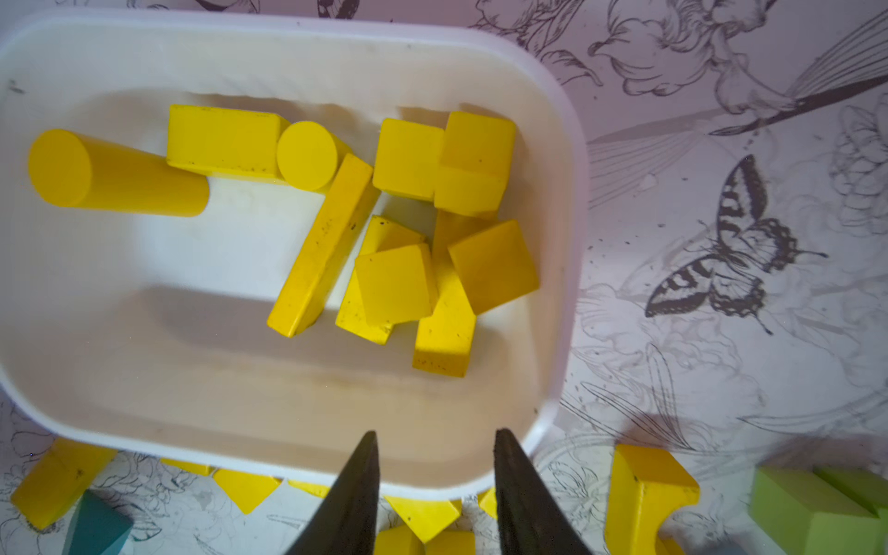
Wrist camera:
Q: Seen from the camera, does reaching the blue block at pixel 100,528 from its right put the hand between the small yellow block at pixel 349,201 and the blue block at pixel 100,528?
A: Yes.
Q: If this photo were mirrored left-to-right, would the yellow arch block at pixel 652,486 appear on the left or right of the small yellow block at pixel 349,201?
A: Left.
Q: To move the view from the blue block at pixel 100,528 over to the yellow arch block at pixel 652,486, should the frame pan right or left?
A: Right.
